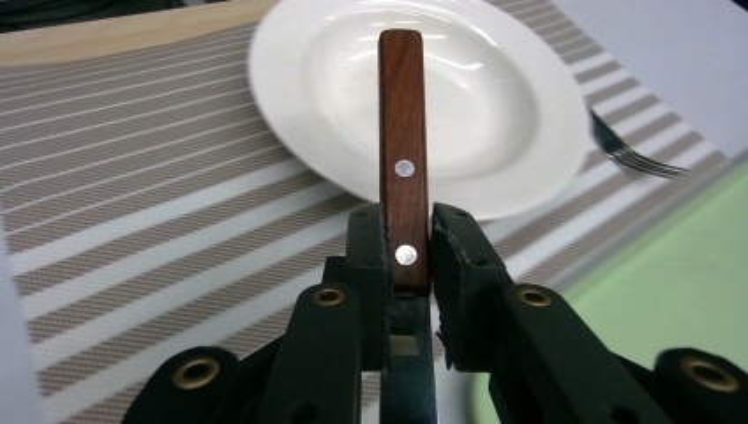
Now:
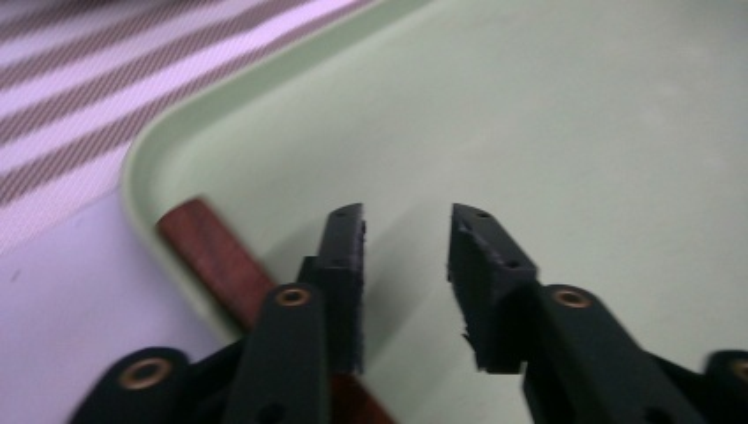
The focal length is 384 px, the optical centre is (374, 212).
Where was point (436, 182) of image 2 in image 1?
out of view
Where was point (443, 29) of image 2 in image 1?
[658, 269]
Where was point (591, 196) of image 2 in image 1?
out of view
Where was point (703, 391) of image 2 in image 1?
on the gripper
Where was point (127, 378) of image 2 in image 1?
on the gripper
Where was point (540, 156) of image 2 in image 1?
out of view
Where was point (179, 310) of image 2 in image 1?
out of view
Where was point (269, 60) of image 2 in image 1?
hidden
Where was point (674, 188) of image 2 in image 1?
out of view
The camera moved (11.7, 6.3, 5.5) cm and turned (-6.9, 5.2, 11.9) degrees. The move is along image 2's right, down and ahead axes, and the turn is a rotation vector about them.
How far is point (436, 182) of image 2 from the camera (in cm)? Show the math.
Match in image 1: out of view, so can't triangulate
Estimated depth ≈ 14.9 cm
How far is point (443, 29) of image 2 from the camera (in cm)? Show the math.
Match in image 1: (658, 269)
Lens distortion: small
Without the rotation = (658, 269) rotated by (6.9, -5.2, -11.9) degrees = (608, 168)
Shift in x = 608 - 443 = 165 px
Pixels from centre = 608 - 374 = 234 px
Depth = (focal length · move right - pixels from centre · move ahead) / shift = (384 · 11.7 - 234 · 5.5) / 165 = (4492.8 - 1287) / 165 = 3205.8 / 165 = 19.4 cm
